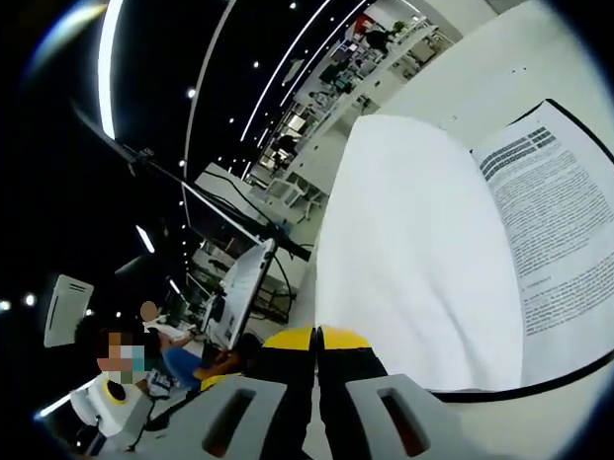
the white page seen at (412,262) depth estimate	0.247 m
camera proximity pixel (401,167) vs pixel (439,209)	Pixel (439,209)
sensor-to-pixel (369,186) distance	0.496 m
